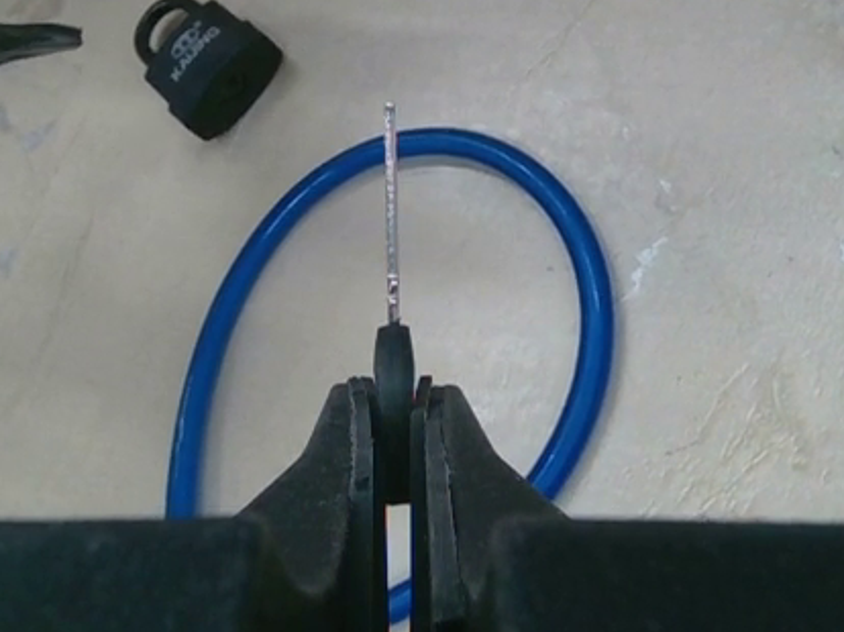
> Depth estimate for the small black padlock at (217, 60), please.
16.1 in.
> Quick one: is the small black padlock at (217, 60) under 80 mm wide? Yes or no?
Yes.
